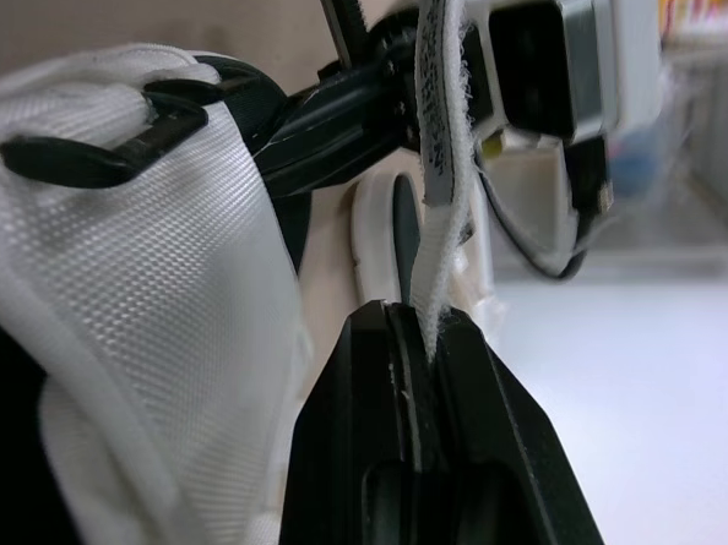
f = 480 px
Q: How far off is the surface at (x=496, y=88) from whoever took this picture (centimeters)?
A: 15.5 cm
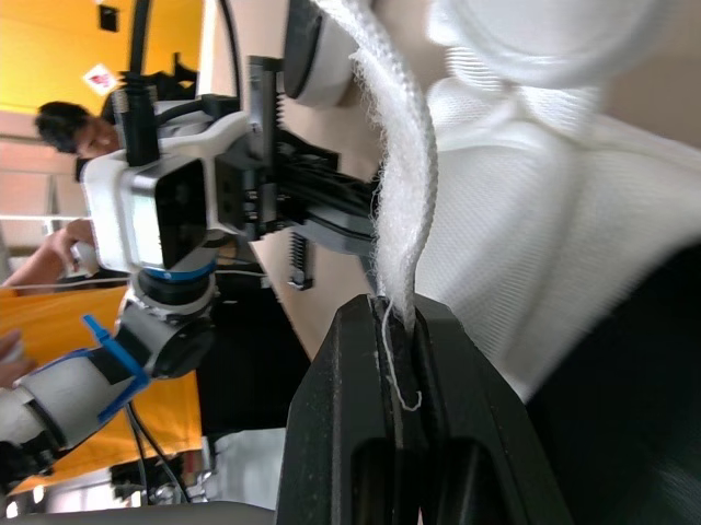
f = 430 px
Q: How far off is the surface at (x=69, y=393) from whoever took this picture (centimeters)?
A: 31.6 cm
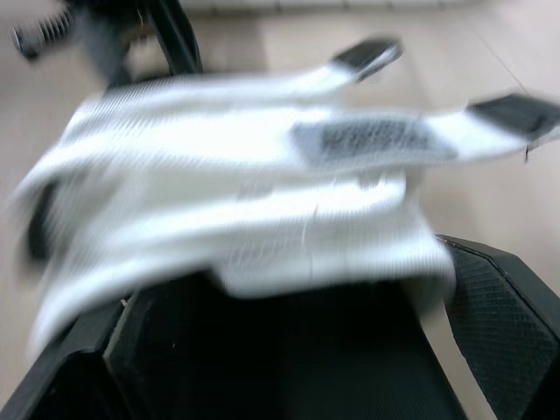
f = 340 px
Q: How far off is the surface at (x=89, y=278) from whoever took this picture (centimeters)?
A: 6.6 cm
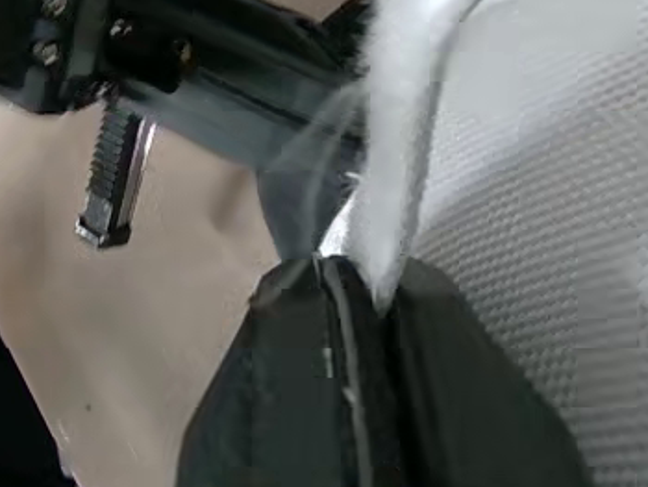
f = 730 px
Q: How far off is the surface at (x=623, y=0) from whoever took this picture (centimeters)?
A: 9.4 cm
